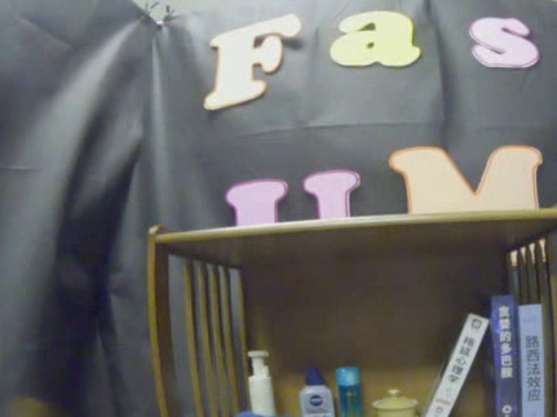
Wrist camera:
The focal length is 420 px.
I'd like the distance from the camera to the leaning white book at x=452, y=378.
Approximately 547 mm.
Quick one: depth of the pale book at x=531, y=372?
Approximately 455 mm.
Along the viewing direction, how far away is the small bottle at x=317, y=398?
Approximately 679 mm.
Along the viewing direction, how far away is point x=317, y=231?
Approximately 535 mm.
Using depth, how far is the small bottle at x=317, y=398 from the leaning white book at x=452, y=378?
Approximately 257 mm.
